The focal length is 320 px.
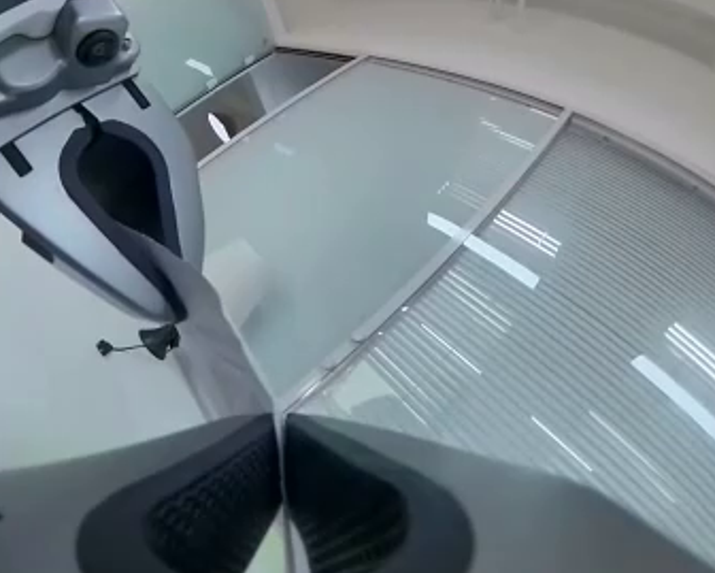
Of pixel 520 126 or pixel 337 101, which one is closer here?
pixel 520 126

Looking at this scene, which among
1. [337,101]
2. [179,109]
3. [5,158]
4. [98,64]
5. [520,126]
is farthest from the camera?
[179,109]

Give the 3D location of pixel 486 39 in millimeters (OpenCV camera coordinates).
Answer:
(622, -1056, 1197)

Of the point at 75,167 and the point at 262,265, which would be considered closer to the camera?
the point at 75,167

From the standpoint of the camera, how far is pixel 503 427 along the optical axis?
566mm

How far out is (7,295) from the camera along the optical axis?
31.10 inches

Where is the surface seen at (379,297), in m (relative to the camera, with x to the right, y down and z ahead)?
(0.050, 0.024, 0.718)

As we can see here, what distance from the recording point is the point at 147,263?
113mm

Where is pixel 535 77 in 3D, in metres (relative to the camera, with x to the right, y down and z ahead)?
(0.682, -0.728, 1.011)

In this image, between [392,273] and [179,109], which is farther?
[179,109]

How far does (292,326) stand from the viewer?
28.12 inches

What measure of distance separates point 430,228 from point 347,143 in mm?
432

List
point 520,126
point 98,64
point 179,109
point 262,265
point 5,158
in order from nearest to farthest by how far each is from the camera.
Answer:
point 5,158 → point 98,64 → point 262,265 → point 520,126 → point 179,109

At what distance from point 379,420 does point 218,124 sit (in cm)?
150.0

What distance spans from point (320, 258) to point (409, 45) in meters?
1.175

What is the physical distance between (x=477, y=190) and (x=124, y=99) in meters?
0.841

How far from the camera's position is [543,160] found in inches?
32.84

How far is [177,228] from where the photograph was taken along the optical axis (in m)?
0.130

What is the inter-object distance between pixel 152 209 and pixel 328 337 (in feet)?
1.910

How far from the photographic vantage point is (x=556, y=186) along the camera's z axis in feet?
2.578

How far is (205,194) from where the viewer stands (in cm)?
98.7

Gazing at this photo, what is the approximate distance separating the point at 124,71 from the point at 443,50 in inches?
59.04

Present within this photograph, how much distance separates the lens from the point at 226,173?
3.349 feet
